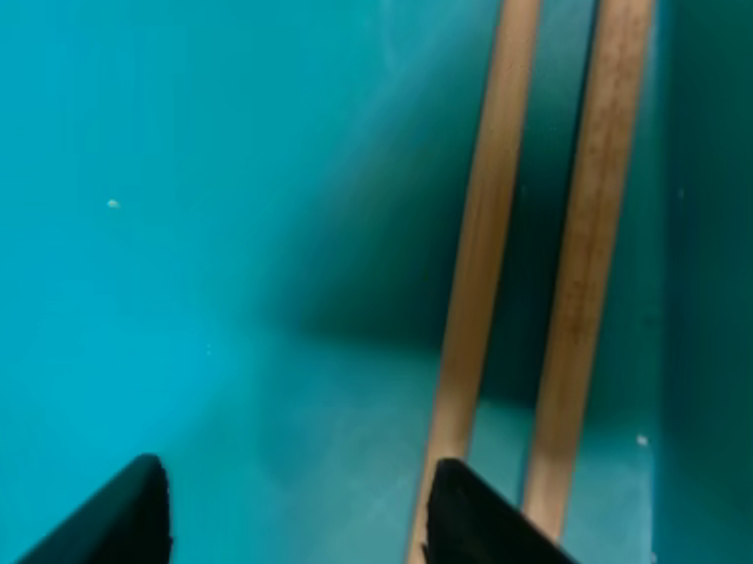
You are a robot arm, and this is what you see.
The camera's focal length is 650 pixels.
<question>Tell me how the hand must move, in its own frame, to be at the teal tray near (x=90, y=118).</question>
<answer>Left 41 mm, up 42 mm, forward 57 mm</answer>
